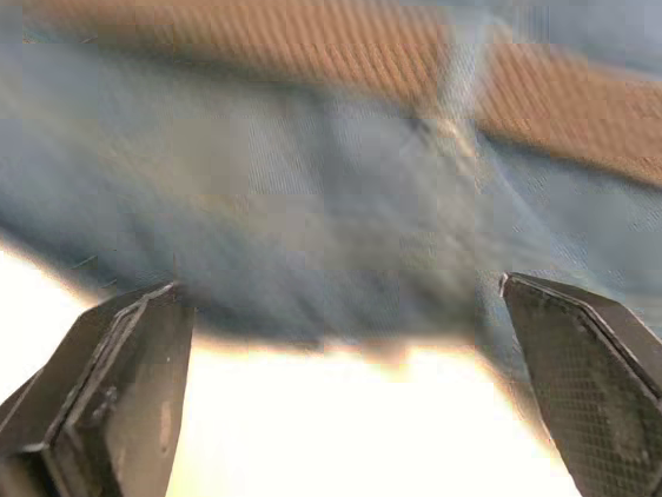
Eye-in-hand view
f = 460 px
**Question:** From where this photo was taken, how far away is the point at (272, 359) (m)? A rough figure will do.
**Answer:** 0.12 m

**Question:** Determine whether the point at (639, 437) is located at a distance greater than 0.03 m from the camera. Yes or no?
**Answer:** yes

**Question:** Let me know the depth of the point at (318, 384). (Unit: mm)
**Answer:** 124 mm

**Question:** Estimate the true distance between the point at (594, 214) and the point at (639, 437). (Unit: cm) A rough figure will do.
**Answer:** 9 cm

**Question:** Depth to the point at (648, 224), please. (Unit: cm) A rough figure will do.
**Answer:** 13 cm

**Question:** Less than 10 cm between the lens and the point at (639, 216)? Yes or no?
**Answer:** no

